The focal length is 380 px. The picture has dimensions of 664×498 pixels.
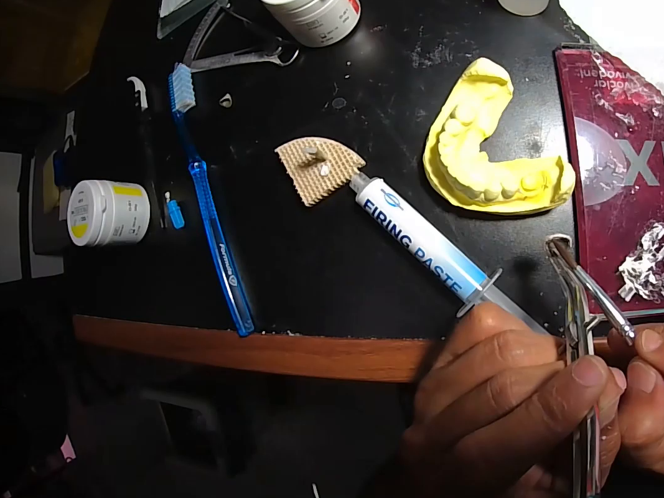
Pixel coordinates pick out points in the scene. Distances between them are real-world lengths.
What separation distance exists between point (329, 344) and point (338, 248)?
2.09 inches

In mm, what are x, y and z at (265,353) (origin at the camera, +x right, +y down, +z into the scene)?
(-42, 61, 222)

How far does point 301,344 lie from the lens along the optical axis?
213 mm

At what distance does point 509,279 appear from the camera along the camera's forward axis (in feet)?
0.571

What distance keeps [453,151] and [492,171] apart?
0.88 inches

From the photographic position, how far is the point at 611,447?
84 millimetres

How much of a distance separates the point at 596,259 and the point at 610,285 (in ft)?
0.050

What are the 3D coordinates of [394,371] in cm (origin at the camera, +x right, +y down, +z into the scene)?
(3.1, 6.5, 19.4)

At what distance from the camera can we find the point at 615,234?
14.5 centimetres

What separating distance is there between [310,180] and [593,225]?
145mm

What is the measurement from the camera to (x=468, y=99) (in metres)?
0.170

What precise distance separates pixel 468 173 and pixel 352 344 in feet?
0.352

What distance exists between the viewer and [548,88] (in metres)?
0.163

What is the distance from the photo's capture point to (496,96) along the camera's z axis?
0.165 metres

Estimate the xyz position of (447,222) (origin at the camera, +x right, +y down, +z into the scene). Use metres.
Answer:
(0.057, -0.013, 0.185)

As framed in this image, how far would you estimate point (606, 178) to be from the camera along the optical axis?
14.6 cm

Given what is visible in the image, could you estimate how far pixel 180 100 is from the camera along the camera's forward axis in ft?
0.764
